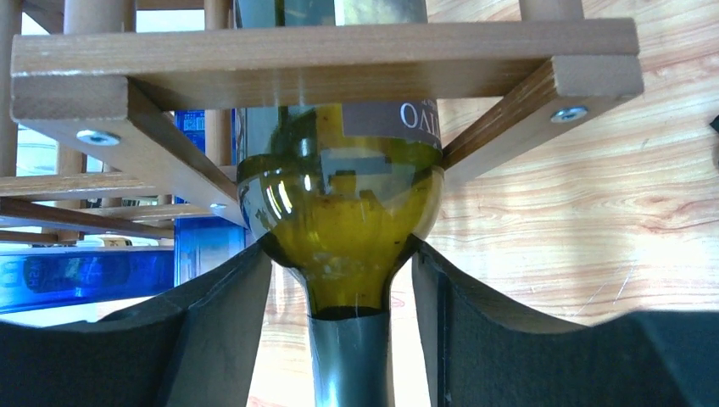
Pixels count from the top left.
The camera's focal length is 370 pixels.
How far away is the wine bottle from the hand's fingertips? About 5.0 cm.
